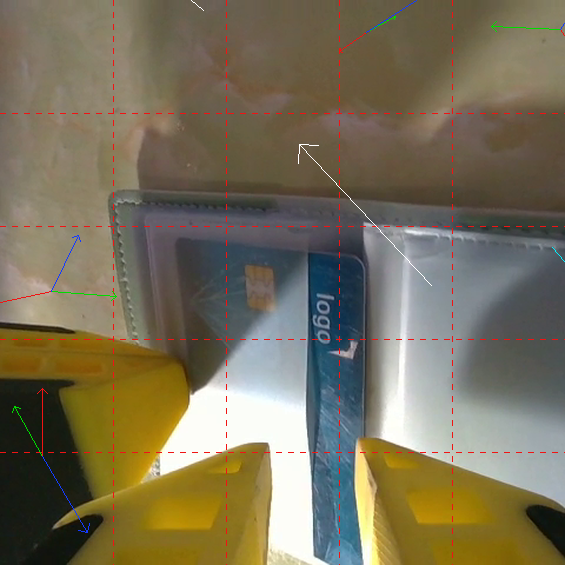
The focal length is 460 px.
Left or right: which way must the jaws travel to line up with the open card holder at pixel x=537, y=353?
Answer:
Right
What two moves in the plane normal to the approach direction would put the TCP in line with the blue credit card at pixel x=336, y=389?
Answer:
Right 5 millimetres / up 7 millimetres
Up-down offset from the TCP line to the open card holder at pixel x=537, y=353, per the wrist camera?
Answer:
Up 25 millimetres
